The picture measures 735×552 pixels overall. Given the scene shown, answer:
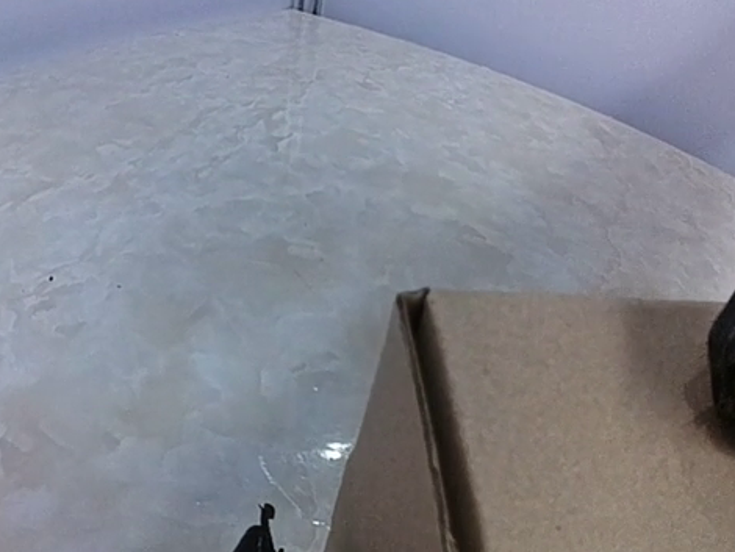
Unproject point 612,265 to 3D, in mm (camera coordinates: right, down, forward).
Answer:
(130, -6, 275)

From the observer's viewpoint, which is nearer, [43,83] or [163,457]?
[163,457]

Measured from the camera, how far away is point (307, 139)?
33.1cm

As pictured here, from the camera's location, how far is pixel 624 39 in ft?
1.66

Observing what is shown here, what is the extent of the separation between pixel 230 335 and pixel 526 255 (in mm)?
151

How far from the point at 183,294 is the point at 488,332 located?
16.6cm

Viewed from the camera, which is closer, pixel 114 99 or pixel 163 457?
pixel 163 457

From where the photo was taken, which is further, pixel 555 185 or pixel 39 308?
pixel 555 185

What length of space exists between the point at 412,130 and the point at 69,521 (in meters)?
0.31

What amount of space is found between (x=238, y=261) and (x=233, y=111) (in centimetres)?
16.4

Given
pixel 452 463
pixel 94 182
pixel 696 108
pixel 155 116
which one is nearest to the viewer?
pixel 452 463

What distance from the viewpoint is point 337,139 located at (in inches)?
13.17

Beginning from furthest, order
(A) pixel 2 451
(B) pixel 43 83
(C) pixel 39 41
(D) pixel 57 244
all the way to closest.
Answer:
1. (C) pixel 39 41
2. (B) pixel 43 83
3. (D) pixel 57 244
4. (A) pixel 2 451

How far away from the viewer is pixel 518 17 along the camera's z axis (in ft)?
1.85

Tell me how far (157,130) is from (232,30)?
0.27 m

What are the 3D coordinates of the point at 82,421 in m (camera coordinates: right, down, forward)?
(-0.088, 0.046, 0.152)

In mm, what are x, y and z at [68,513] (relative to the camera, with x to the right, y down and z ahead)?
(-82, 66, 127)

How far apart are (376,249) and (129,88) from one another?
0.25m

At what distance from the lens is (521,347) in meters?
0.06

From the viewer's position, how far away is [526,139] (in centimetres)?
39.4

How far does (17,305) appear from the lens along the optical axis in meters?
0.18

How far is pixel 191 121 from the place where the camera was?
0.33 meters

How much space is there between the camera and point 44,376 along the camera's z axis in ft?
0.53
